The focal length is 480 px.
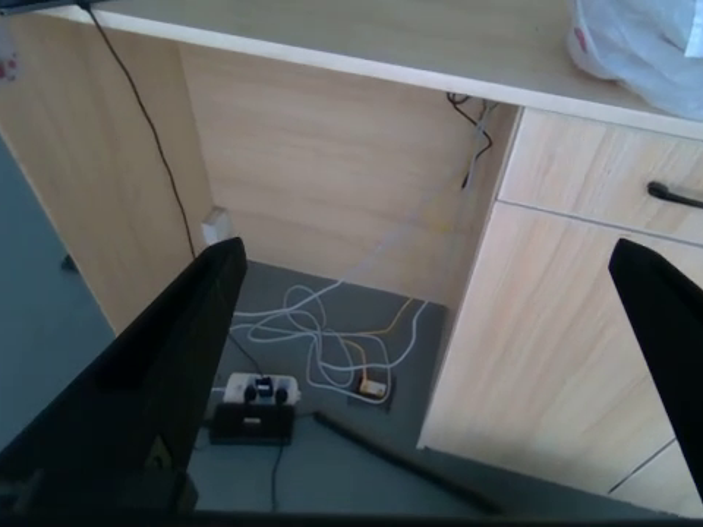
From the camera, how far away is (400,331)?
1.398 meters

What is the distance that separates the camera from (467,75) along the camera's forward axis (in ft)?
1.690

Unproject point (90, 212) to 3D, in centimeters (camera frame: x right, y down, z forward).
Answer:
(-51.2, -9.9, 101.7)

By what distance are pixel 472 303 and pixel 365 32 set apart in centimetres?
41.4

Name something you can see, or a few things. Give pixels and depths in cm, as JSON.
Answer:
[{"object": "cabinet", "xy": [617, 337], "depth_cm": 71.2}]

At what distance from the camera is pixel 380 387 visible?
4.231ft

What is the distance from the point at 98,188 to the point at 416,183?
680 millimetres

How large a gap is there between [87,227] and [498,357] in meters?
0.835

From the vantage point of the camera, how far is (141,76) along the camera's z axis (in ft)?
3.414

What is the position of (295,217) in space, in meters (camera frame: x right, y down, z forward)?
(-0.151, -0.128, 1.382)

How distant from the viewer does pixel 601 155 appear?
1.724ft

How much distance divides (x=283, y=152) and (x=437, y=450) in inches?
32.12

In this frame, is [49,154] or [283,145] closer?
[49,154]

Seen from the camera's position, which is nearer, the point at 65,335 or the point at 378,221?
the point at 378,221

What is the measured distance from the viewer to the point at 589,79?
522 millimetres

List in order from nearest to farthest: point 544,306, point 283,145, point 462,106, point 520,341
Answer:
point 544,306 < point 520,341 < point 462,106 < point 283,145

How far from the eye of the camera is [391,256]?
4.524 feet

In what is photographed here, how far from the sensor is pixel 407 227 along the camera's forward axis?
1286mm
